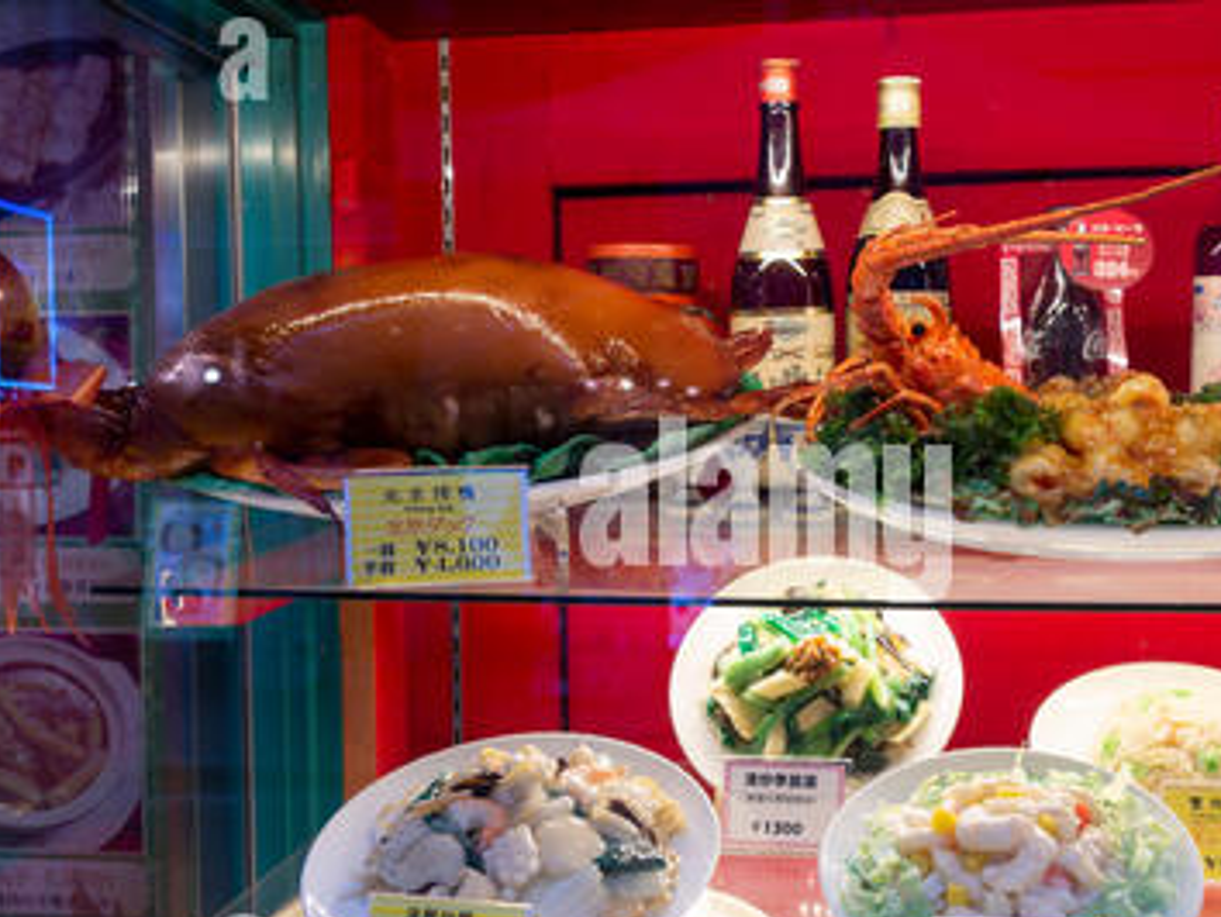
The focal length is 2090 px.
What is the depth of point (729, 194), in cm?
151.8
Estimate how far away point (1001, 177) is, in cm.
148.5
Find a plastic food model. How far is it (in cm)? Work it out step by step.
Location: (539, 842)
Opposite edges: (377, 835), (674, 853)
Size in pixels = sqrt((674 - 377)^2 + (853 - 835)^2) = 298 px
True size: about 17.5 cm
Depth = focal length * true size / size in pixels = 2090 * 17.5 / 298 = 122.7 cm
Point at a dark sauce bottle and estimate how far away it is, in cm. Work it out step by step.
Location: (784, 249)
Opposite edges: (774, 60), (788, 380)
Size in pixels = sqrt((788 - 774)^2 + (380 - 60)^2) = 320 px
True size: about 22.5 cm
Depth = focal length * true size / size in pixels = 2090 * 22.5 / 320 = 147.0 cm
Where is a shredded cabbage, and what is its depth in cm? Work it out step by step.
Location: (1115, 904)
Opposite edges: (843, 880), (1174, 856)
Size in pixels = sqrt((1174 - 843)^2 + (880 - 856)^2) = 332 px
True size: about 19.2 cm
Depth = focal length * true size / size in pixels = 2090 * 19.2 / 332 = 120.9 cm
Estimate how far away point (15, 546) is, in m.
1.238
